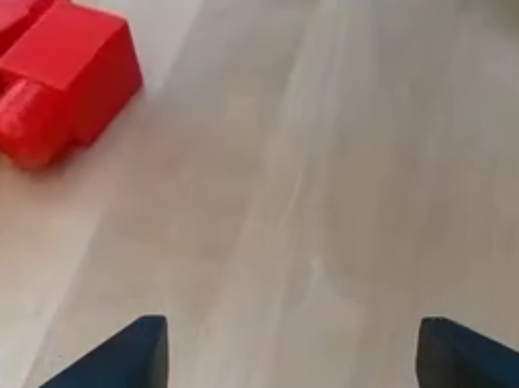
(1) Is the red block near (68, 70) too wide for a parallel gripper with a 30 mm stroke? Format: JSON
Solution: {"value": true}
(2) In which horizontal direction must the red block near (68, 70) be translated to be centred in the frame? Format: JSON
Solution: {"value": "right"}
